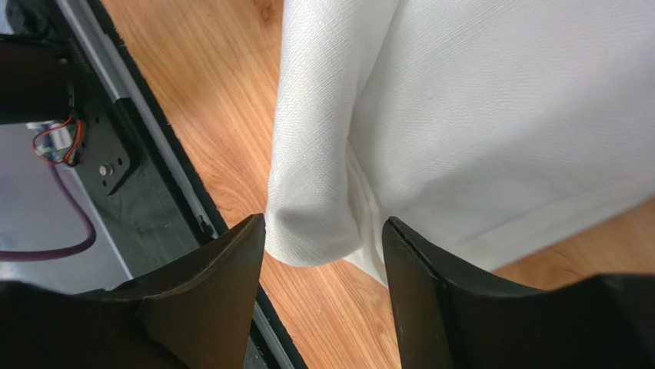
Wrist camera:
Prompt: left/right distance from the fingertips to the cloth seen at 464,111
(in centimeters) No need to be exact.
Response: right: 6

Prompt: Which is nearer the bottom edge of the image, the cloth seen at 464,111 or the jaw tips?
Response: The jaw tips.

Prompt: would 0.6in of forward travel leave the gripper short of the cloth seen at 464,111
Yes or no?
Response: Yes.

